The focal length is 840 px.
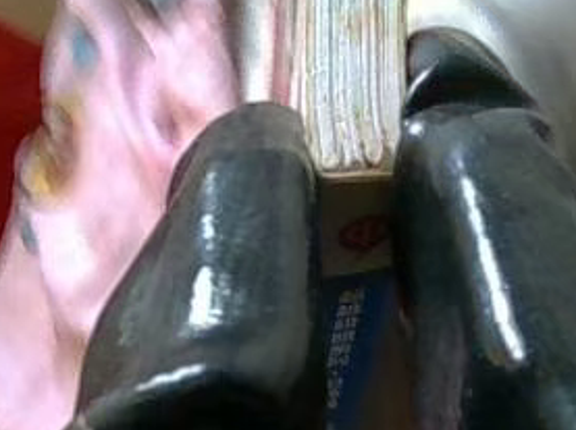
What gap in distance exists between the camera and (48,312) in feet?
1.460

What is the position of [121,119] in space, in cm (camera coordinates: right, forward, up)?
(-8.2, 41.8, 4.7)

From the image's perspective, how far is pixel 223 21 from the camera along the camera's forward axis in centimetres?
38.0

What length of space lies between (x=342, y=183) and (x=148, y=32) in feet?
1.164

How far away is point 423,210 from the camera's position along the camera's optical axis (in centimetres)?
7.2

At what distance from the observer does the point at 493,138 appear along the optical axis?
7.4 cm

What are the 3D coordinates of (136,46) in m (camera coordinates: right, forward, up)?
(-0.075, 0.420, 0.083)

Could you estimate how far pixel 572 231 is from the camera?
6.5 centimetres

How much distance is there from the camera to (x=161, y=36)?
1.360ft

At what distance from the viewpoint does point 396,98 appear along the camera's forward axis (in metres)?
0.086

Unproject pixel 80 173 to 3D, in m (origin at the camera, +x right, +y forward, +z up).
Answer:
(-0.110, 0.446, 0.021)

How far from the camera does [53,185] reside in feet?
1.591

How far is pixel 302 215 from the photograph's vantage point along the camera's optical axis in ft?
0.223
